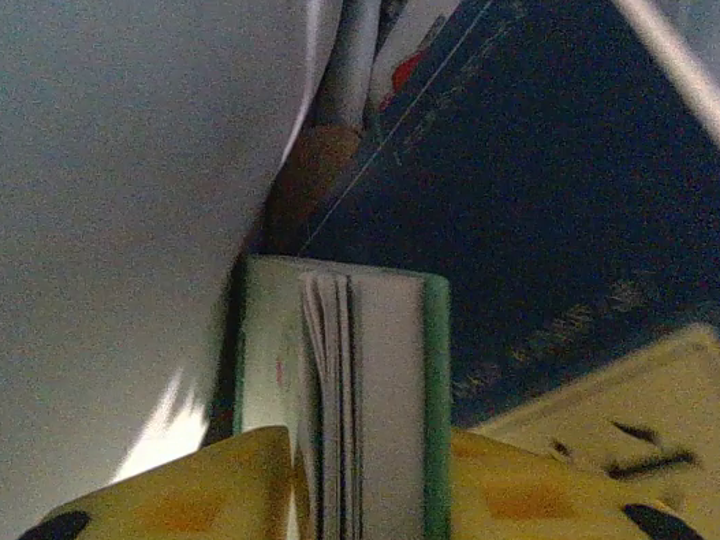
Which way should the camera turn, right or left, for the navy book at x=547, y=192 to leave the frame before whatever is at the centre of the current view does?
Left

Listing them left to right as the camera sees them, which should I name first, the small green-and-white book at x=369, y=328 or the navy book at x=547, y=192?
The small green-and-white book

After rotating the image 180 degrees, would the navy book at x=547, y=192 be shown higher than the small green-and-white book at x=369, y=328?
No

